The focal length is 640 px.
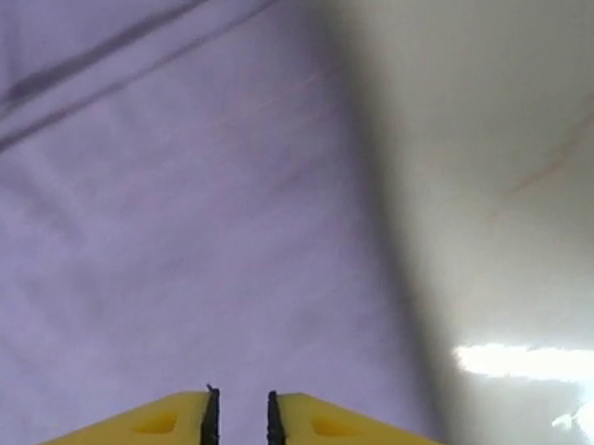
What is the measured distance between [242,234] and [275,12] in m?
0.052

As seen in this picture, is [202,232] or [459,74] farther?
[202,232]

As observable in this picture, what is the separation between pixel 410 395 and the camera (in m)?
0.143

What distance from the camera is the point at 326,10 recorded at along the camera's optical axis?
0.408 ft

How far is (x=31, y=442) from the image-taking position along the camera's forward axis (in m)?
0.230

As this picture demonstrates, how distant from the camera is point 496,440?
5.37 inches

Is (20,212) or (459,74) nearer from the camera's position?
(459,74)

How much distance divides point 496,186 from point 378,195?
0.023 meters

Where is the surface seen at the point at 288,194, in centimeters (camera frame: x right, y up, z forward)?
(-0.2, 0.6, 14.1)

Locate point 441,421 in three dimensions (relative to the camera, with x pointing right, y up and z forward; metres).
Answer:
(0.031, -0.043, 0.141)

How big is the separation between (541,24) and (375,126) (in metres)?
0.035

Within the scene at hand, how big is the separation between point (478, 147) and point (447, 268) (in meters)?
0.025

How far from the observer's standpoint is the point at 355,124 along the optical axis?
0.423ft

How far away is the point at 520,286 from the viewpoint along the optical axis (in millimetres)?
124

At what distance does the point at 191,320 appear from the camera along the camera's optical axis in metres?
0.168

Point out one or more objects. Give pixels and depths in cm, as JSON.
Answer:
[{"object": "bare table", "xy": [562, 50], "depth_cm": 10.7}, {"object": "purple shirt", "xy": [47, 213], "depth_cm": 18.5}]

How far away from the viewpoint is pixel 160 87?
0.489 ft

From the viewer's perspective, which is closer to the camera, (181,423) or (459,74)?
(181,423)
